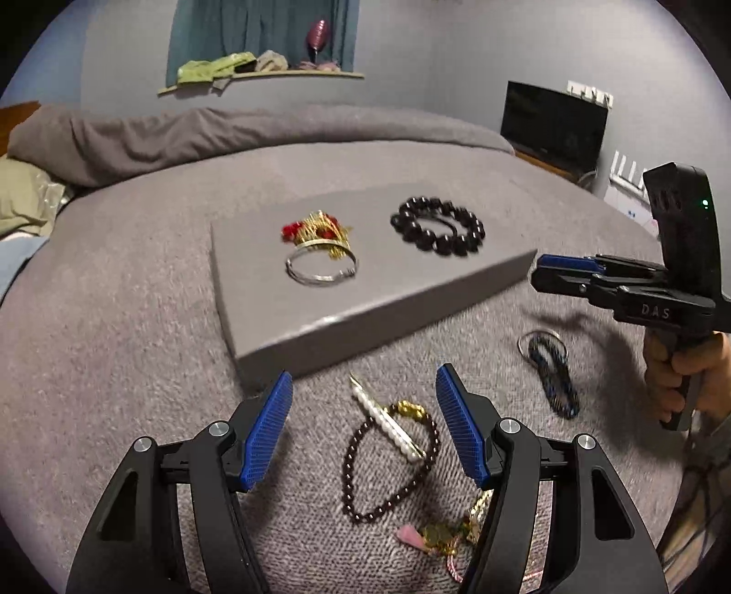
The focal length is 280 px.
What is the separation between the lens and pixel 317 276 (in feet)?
0.596

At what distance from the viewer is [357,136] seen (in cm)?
71.8

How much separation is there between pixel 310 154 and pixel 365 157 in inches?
5.05

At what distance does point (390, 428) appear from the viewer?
0.462ft

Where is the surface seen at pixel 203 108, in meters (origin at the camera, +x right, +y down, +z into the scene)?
(-0.475, -0.567, 0.576)

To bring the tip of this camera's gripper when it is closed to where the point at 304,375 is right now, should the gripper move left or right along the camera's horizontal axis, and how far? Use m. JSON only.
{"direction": "left", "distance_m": 0.037}

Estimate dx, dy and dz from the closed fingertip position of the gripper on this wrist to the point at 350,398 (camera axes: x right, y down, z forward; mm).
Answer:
(-9, 21, 26)

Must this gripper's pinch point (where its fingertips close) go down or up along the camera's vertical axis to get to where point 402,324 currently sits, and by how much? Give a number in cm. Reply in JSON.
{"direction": "up", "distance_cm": 2.0}

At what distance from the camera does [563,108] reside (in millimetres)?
1020

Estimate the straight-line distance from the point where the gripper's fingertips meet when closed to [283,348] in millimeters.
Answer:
48

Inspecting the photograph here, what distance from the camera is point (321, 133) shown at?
675 mm

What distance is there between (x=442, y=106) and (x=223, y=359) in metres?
2.671

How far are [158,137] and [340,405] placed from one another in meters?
0.811

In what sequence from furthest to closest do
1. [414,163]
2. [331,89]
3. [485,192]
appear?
[331,89], [414,163], [485,192]

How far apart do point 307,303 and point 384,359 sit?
0.061 meters

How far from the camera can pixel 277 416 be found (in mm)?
95

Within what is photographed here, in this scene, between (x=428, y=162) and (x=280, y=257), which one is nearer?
(x=280, y=257)

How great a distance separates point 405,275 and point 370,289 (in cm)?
2.9

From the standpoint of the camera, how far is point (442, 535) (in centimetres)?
9.2

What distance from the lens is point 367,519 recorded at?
0.101 metres

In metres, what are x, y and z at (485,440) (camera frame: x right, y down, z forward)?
(0.035, 0.040, 0.070)

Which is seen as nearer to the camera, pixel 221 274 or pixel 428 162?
pixel 221 274

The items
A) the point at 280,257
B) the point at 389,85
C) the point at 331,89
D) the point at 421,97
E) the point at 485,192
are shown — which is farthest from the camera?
the point at 421,97

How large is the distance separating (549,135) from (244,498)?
1922 mm

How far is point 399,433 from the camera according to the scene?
0.139m

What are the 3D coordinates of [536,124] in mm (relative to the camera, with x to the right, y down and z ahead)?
(1043, -1093, 1230)

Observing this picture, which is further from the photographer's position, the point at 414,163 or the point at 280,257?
the point at 414,163
